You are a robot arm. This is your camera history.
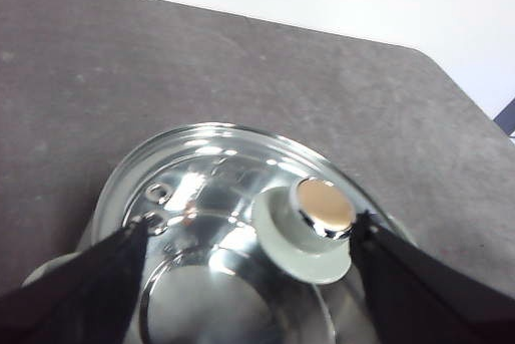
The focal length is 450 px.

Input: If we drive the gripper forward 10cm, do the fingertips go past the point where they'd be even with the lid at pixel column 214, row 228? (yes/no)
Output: no
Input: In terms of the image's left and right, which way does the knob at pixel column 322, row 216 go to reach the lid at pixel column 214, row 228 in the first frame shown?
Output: left
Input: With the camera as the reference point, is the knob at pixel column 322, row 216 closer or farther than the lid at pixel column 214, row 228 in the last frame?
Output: closer
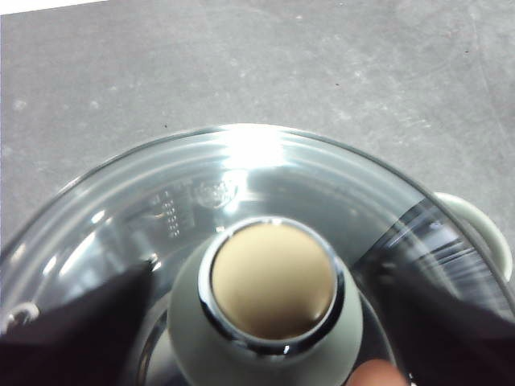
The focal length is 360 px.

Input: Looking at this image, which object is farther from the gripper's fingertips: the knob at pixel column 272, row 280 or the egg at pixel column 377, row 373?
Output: egg
